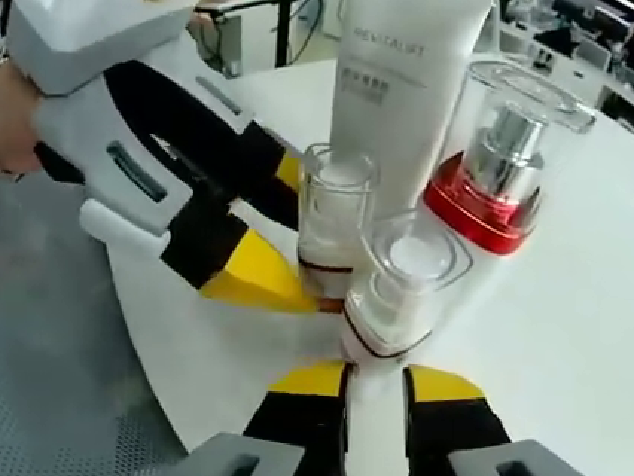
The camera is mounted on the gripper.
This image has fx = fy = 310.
Which is nearer in depth, the spot at (158, 311) or the spot at (204, 283)? Use a full sentence.
Comparing the spot at (158, 311) and the spot at (204, 283), the smaller distance from the camera belongs to the spot at (204, 283).
What is the depth value of the spot at (585, 252)? Use a full sentence.
The camera's distance to the spot at (585, 252) comes out to 239 mm.
Guess how far the spot at (322, 336) is from the lens. Use a full sentence.
Measured from the camera, the spot at (322, 336) is 191 mm away.
Quick one: depth of the spot at (243, 81)? Use a full sentence.
The spot at (243, 81) has a depth from the camera of 455 mm.
What depth would a depth sensor at the camera report for the spot at (564, 305)? Use a full sentence.
The distance between the lens and the spot at (564, 305) is 199 mm.
Depth estimate for the spot at (235, 34), please. Use a full sentence.
The spot at (235, 34) is at a depth of 1558 mm.
How far is it from the spot at (158, 311) over to the spot at (585, 252)? Use a full sentence.
The spot at (158, 311) and the spot at (585, 252) sit about 390 mm from each other.
Next, the distance between the spot at (243, 81) and the spot at (235, 34). Use a full sentence.
Going straight from the spot at (243, 81) to the spot at (235, 34) covers 1504 mm.
